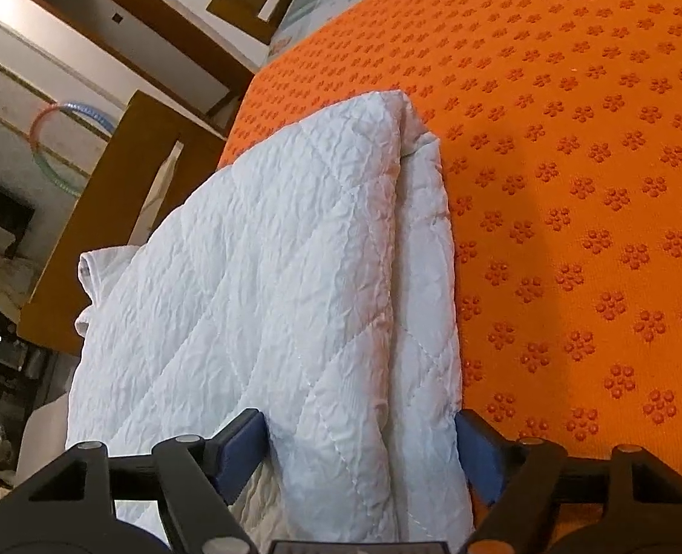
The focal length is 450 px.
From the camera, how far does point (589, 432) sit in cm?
13.6

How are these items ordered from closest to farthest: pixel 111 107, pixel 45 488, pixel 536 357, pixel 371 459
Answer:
1. pixel 45 488
2. pixel 371 459
3. pixel 536 357
4. pixel 111 107

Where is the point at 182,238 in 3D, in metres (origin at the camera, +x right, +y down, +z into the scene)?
(-0.078, -0.020, 0.214)

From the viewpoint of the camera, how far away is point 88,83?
2426 mm

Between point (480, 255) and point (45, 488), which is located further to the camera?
point (480, 255)

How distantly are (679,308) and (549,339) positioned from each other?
0.179 ft

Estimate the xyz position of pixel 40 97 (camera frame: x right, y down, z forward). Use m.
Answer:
(-2.068, -1.275, 2.429)

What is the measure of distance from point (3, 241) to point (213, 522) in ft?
16.223

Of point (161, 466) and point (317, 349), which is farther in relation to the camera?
point (317, 349)

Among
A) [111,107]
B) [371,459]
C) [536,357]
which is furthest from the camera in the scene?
[111,107]

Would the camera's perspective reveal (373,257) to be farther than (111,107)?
No

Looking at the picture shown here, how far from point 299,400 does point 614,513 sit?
0.088m

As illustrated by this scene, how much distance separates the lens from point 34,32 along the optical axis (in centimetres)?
208.8

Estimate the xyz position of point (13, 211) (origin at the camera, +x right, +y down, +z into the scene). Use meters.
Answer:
(-3.054, -0.671, 3.389)

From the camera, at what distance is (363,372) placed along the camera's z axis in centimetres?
12.3

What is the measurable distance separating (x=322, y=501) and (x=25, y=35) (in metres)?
3.229

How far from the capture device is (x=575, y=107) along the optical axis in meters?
0.209

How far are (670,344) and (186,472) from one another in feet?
0.516

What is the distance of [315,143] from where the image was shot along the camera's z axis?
185 mm

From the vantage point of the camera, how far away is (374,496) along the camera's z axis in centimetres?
10.7

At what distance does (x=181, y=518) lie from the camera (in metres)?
0.062

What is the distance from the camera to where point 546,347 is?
0.536 feet

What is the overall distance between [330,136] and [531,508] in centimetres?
15.8
